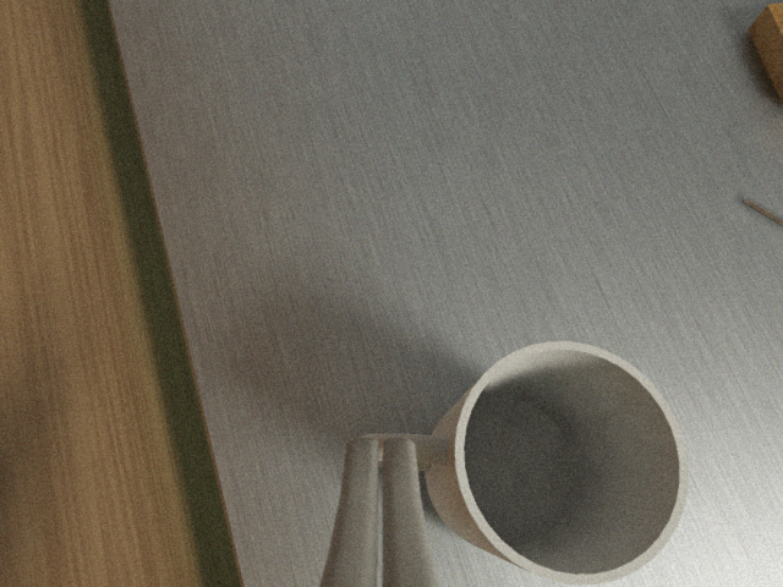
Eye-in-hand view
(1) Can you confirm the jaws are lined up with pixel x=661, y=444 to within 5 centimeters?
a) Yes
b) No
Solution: b
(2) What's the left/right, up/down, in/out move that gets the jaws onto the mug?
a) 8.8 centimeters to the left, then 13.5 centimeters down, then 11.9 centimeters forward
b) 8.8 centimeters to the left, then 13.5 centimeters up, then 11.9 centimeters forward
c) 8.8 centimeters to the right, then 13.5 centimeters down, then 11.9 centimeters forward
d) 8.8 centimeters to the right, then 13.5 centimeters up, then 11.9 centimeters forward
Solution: c
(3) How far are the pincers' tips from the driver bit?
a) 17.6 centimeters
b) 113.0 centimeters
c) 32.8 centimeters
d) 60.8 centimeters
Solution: c
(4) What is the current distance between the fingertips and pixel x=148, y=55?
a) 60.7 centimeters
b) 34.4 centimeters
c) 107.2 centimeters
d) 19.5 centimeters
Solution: b
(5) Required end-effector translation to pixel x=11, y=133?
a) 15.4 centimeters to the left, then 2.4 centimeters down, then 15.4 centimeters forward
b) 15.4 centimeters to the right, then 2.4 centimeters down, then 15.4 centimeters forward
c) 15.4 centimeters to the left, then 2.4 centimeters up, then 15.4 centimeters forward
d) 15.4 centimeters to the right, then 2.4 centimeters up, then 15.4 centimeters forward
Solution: c
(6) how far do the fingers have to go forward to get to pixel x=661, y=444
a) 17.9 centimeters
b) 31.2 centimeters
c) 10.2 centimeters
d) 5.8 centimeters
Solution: d
